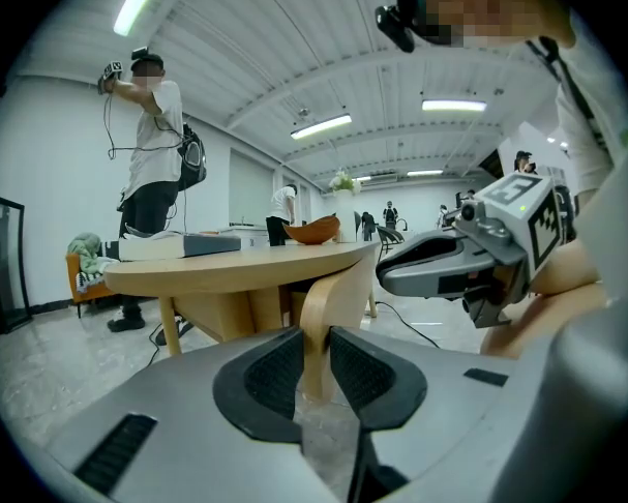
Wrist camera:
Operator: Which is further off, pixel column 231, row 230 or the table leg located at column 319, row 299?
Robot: Pixel column 231, row 230
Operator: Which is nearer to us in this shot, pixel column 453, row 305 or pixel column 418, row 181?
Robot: Pixel column 453, row 305
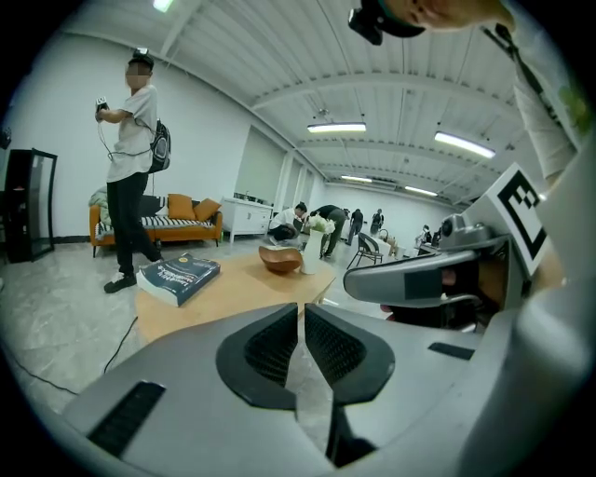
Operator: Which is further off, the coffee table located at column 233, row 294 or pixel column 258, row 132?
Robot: Pixel column 258, row 132
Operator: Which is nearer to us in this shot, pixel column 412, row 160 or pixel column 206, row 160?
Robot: Pixel column 206, row 160
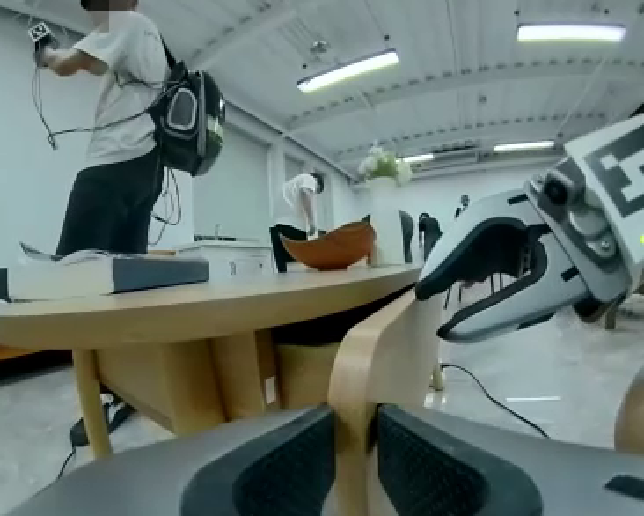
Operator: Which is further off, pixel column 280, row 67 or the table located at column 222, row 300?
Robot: Pixel column 280, row 67
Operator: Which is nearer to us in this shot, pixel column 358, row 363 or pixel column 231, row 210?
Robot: Pixel column 358, row 363
